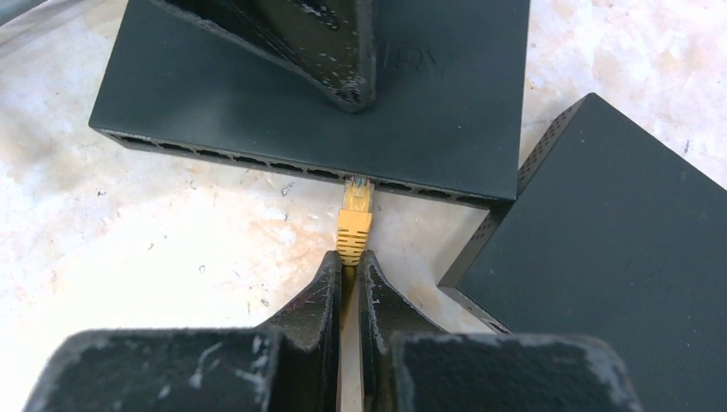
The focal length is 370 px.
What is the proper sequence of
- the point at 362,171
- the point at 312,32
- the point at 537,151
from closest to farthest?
the point at 312,32, the point at 362,171, the point at 537,151

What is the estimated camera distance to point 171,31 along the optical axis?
0.141 m

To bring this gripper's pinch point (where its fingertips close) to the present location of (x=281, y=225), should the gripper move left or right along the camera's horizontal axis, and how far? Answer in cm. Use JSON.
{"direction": "left", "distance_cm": 3.0}

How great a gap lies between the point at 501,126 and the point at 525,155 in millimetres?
33

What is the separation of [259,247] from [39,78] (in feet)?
0.397

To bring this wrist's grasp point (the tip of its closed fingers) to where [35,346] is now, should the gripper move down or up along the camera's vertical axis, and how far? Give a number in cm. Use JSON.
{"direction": "down", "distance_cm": 3.2}

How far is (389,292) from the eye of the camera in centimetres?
10.0

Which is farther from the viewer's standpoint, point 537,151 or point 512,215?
point 537,151

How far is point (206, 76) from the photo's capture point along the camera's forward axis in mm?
139

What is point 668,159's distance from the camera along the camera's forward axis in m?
0.147

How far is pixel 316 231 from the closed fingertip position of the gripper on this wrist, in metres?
0.020

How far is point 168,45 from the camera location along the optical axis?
0.140 m

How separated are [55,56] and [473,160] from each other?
18.4cm

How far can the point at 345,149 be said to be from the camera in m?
0.139

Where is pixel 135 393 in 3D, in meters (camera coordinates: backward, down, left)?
(-0.030, 0.015, 0.019)

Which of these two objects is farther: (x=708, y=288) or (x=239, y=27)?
(x=708, y=288)

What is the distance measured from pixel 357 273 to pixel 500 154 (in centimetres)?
7.2

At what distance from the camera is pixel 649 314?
0.443 feet

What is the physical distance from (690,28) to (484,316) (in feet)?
0.625

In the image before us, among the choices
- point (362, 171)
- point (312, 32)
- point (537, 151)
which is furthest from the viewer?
point (537, 151)

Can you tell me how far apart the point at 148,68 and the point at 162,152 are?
0.033 meters

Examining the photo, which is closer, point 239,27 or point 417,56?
point 239,27

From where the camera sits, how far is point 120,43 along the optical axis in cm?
13.8

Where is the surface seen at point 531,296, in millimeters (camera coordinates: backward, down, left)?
(-133, 32, -60)

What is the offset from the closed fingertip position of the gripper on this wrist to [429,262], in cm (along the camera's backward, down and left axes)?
(-0.8, 0.2, -3.2)

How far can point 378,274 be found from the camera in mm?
117

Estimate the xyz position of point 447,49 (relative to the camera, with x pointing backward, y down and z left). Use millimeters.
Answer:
(-149, -64, -34)
